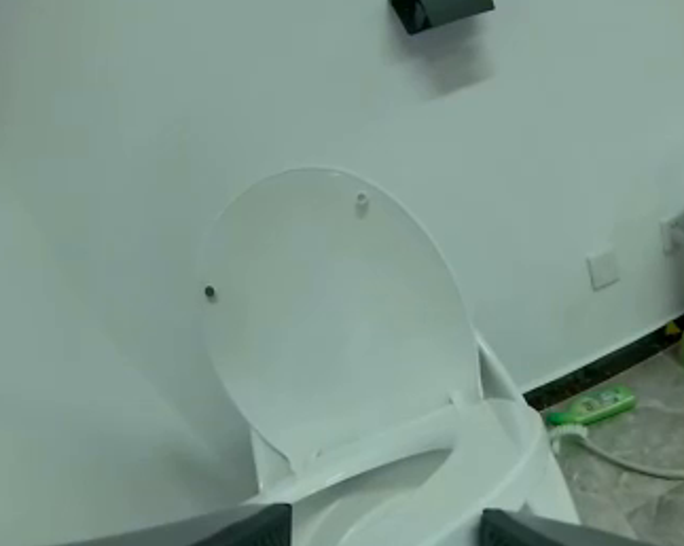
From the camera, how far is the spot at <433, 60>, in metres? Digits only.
0.618

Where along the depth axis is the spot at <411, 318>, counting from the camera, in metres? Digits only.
0.405

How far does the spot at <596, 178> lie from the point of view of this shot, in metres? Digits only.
0.623

